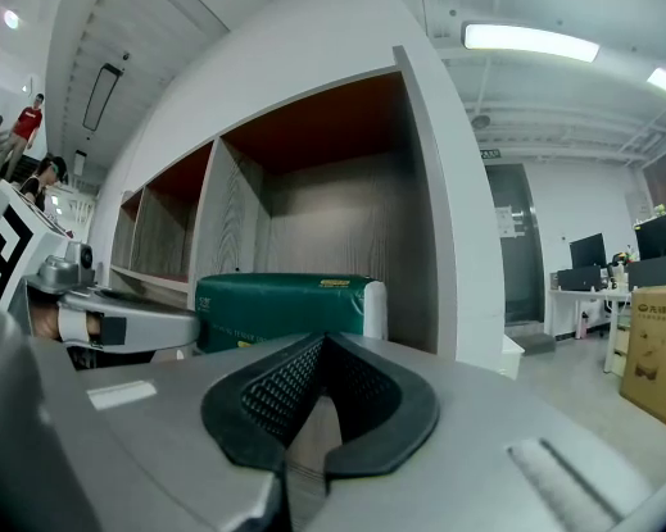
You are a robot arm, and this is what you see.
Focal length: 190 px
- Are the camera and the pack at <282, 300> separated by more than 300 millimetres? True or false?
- False.
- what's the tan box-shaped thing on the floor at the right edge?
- it's a cardboard box with some printing on it.
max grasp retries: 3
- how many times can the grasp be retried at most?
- 3 times
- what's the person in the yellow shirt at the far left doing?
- the shirt is red; they're standing
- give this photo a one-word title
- gripper
